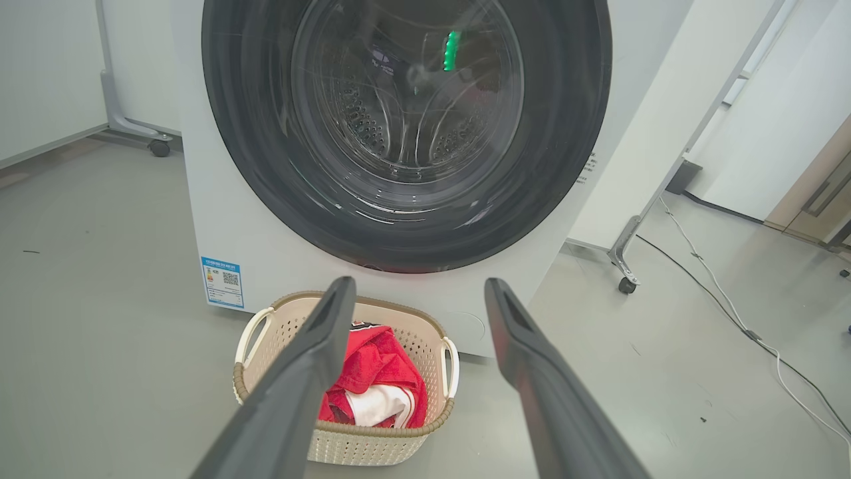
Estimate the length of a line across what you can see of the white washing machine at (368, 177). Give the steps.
Real size ≈ 52.7 cm
Edges: (188, 177), (577, 177)
Size in the image = 577 − 188 = 389 px
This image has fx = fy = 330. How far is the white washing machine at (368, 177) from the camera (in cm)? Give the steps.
Depth = focal length × real size / size in the image = 330 × 52.7 / 389 = 44.7 cm
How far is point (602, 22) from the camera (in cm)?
32.2
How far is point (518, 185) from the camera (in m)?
0.42
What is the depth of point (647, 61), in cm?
38.4
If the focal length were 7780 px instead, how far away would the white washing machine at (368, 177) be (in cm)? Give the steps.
Depth = focal length × real size / size in the image = 7780 × 52.7 / 389 = 1054.0 cm
